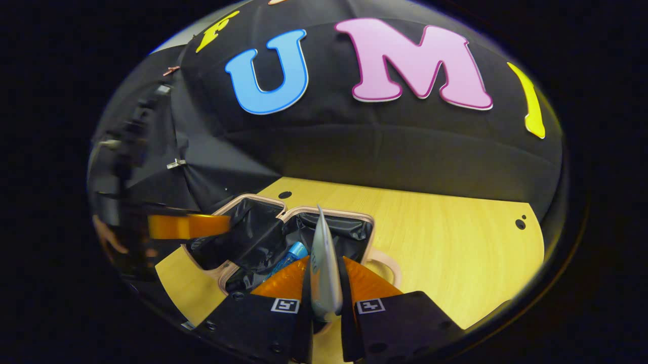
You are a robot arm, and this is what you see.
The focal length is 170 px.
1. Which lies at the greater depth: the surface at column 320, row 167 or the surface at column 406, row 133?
Between the surface at column 320, row 167 and the surface at column 406, row 133, the object deeper in the scene is the surface at column 320, row 167.
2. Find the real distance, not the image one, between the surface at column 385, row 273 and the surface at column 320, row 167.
Going straight from the surface at column 385, row 273 to the surface at column 320, row 167 covers 45.1 cm.
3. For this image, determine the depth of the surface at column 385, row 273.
From where the picture was taken, the surface at column 385, row 273 is about 27.3 cm away.
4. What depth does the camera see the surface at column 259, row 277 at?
Measured from the camera, the surface at column 259, row 277 is 28.5 cm away.
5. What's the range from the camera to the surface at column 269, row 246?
The distance between the lens and the surface at column 269, row 246 is 32.9 cm.
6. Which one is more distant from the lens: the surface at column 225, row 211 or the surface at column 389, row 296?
Given the surface at column 225, row 211 and the surface at column 389, row 296, the farther one from the lens is the surface at column 225, row 211.
